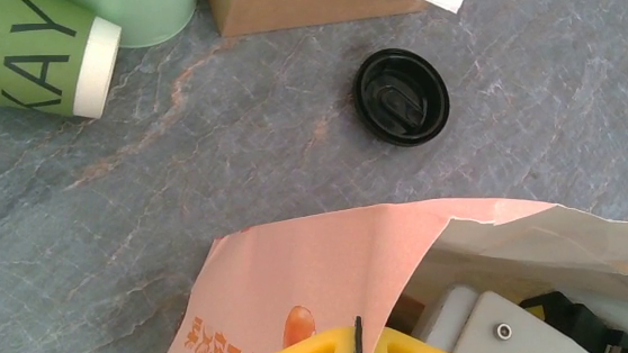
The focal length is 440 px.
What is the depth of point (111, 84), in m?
0.310
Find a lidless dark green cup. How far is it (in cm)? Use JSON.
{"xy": [59, 50], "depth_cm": 24.0}
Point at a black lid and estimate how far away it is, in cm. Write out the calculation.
Pixel: (401, 98)
Endpoints: (364, 61), (437, 133)
Size in the image = √((437 - 364)² + (133 - 61)²) = 103 px
Physical size ≈ 8.9 cm
Distance from the camera = focal length × physical size / size in the image = 440 × 8.9 / 103 = 38.0 cm
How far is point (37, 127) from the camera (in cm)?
28.6
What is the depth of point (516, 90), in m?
0.475
